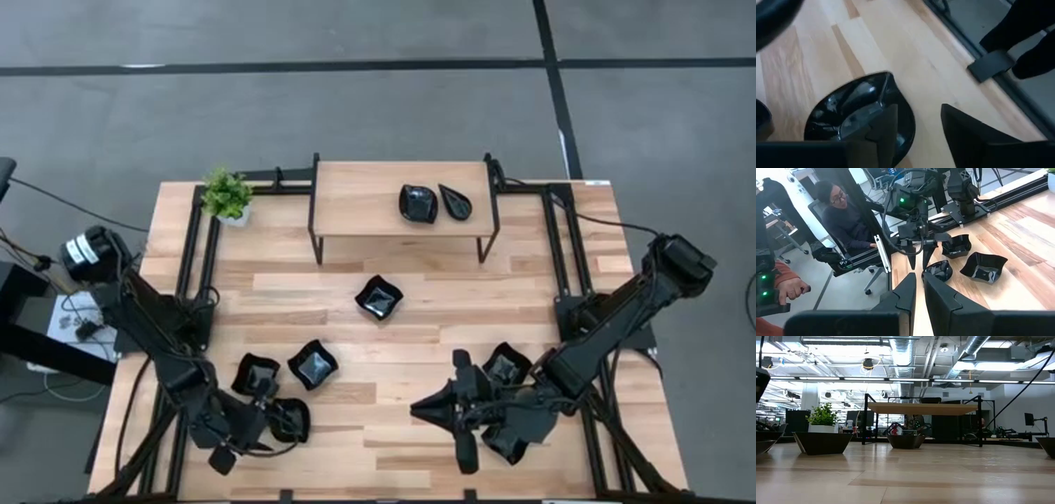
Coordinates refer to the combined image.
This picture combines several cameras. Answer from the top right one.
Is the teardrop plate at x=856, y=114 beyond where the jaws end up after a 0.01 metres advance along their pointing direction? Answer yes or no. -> Yes.
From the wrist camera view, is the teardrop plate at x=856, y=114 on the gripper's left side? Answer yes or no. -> Yes.
